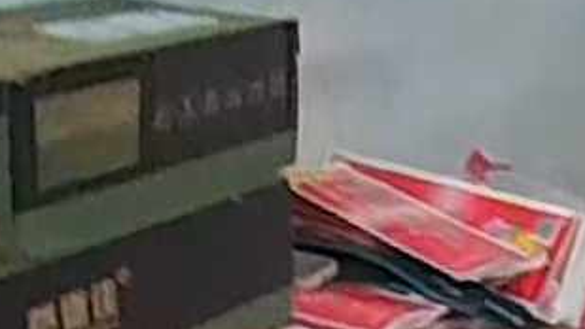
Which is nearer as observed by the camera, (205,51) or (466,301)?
(205,51)

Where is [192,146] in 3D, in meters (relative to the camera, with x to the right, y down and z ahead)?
(-0.074, -0.013, 0.997)

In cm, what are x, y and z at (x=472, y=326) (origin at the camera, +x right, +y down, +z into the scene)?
(16.7, 15.0, 122.7)

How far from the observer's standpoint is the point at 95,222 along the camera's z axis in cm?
93.3

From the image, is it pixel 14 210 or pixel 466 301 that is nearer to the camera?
pixel 14 210

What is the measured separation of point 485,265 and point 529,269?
0.07 m

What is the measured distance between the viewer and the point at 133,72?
92.8cm

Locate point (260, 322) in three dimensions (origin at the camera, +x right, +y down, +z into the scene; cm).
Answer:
(-2.6, 12.7, 107.3)

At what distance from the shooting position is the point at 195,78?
98.1 cm

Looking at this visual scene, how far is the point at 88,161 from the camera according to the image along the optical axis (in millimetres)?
931

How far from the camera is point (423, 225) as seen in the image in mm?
1297

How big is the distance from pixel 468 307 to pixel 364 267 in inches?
4.16

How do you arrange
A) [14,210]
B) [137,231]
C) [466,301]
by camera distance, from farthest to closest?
[466,301] > [137,231] > [14,210]

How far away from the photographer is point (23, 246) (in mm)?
877

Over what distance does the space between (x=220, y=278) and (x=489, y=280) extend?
1.036 feet

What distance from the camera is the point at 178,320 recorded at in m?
1.01

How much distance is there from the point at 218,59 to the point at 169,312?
0.19 metres

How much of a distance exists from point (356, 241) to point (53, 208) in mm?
454

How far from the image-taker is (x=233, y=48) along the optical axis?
100.9 centimetres

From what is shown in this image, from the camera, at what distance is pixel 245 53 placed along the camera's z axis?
3.345 ft

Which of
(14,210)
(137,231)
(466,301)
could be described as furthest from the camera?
(466,301)
